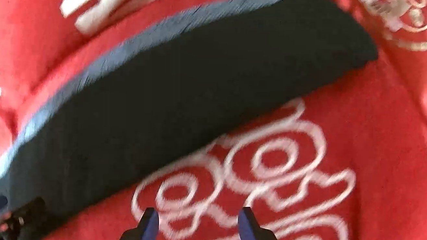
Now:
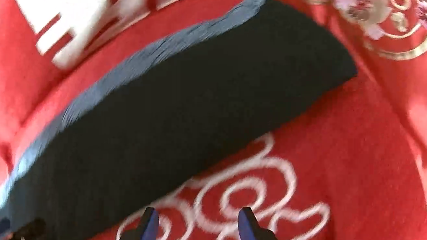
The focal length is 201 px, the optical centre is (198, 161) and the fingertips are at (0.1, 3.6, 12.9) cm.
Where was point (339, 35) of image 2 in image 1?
[362, 23]
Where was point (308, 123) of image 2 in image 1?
[335, 94]
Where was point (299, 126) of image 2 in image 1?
[328, 96]
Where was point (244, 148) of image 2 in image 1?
[276, 110]
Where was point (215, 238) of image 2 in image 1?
[245, 199]
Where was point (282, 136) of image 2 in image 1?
[312, 102]
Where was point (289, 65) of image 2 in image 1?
[315, 43]
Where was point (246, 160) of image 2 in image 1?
[279, 121]
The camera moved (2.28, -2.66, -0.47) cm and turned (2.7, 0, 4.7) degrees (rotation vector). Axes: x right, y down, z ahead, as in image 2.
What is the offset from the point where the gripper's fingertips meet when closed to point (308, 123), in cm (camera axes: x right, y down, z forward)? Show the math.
In image 1: (335, 94)
Lens distortion: too large to triangulate
Estimated depth ≈ 13.5 cm
Right of the camera ≈ 8.4 cm
Down from the camera ≈ -2.9 cm
From the fingertips = (right, down, depth) − fingertips = (8.4, -2.9, 13.5) − (0.1, 3.6, 12.9) = (8.3, -6.5, 0.6) cm
Would the fingertips close on that exact spot? no
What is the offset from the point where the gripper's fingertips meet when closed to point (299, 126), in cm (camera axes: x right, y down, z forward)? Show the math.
In image 1: (328, 96)
Lens distortion: too large to triangulate
Estimated depth ≈ 13.7 cm
Right of the camera ≈ 7.7 cm
Down from the camera ≈ -2.6 cm
From the fingertips = (right, down, depth) − fingertips = (7.7, -2.6, 13.7) − (0.1, 3.6, 12.9) = (7.6, -6.2, 0.8) cm
Would the fingertips close on that exact spot? no
